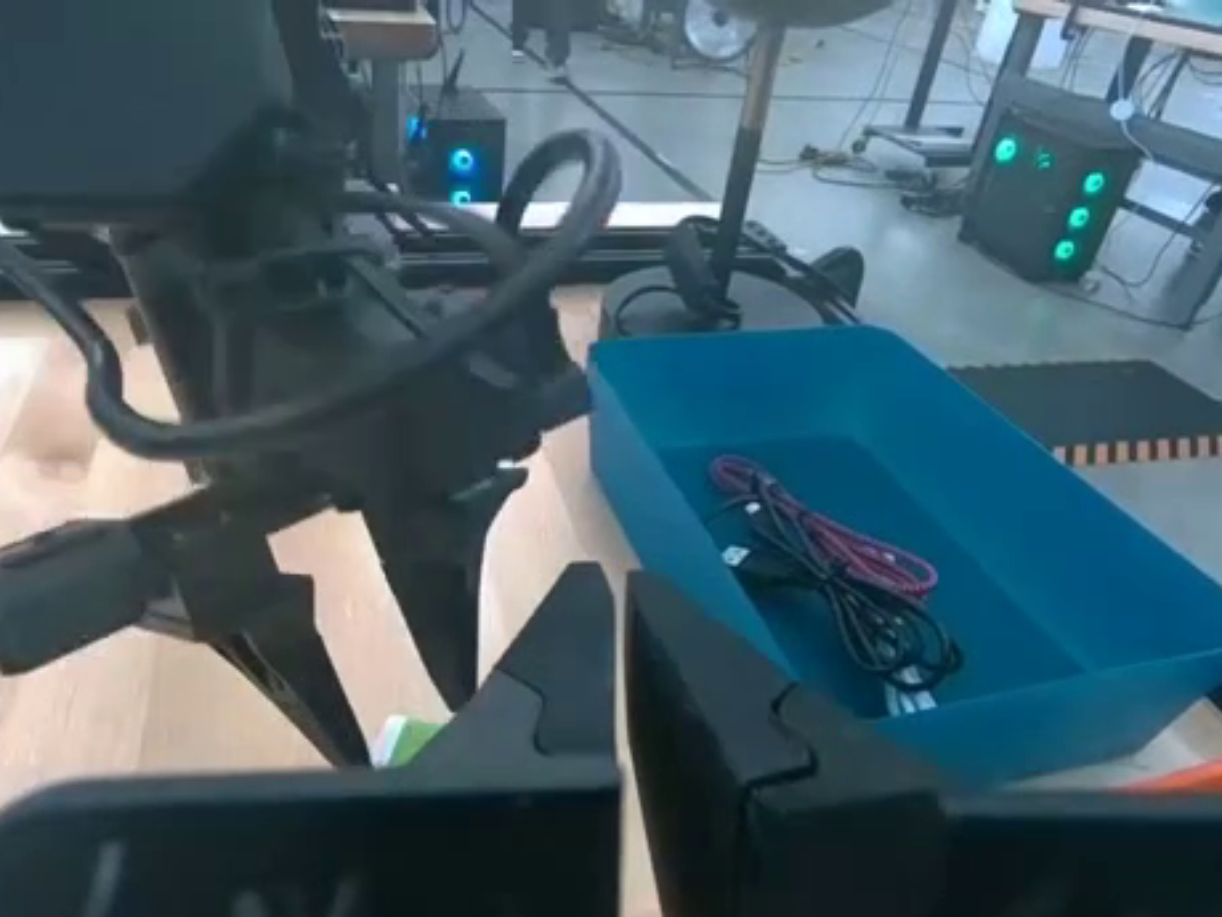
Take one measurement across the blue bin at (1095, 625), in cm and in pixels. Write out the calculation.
Real size: about 28.8 cm
Opposite edges: (620, 340), (1155, 733)
Size in pixels = sqrt((1155 - 620)^2 + (733 - 340)^2) = 664 px
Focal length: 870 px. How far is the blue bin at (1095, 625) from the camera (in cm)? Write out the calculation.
Distance = focal length * real size / size in pixels = 870 * 28.8 / 664 = 37.7 cm
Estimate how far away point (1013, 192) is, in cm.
332.0
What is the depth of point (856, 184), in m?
4.020
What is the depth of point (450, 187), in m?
2.740
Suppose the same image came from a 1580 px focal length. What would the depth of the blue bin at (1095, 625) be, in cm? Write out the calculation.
Distance = focal length * real size / size in pixels = 1580 * 28.8 / 664 = 68.5 cm
